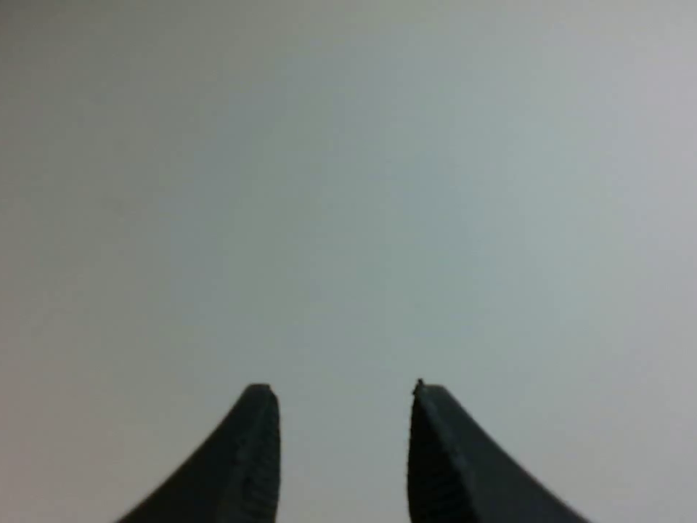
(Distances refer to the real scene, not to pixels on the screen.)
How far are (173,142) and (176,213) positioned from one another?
0.044m

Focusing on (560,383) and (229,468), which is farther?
(560,383)

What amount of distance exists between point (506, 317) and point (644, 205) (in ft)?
0.343

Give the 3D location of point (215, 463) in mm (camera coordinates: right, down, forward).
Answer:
(-18, 27, 86)

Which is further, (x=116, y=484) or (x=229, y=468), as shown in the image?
(x=116, y=484)

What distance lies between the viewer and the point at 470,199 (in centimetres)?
39.5

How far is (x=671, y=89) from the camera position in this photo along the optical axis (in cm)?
39.7

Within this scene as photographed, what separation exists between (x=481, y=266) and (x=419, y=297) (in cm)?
4.1

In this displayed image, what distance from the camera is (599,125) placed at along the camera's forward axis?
1.302ft

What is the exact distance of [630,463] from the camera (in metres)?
0.384

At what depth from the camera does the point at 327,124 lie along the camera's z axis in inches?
15.69

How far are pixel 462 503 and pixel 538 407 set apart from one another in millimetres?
327

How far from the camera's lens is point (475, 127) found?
0.398m

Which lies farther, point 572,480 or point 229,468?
point 572,480

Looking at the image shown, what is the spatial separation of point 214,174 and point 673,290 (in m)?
0.281

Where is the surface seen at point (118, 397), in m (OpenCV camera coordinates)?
(-0.137, 0.081, 0.388)

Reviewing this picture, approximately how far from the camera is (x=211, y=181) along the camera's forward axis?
0.396 meters

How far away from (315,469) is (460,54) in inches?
10.37

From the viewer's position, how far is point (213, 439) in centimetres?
9.3

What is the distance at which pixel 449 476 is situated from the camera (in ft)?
0.287

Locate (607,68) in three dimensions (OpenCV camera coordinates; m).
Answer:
(0.155, -0.116, 0.399)
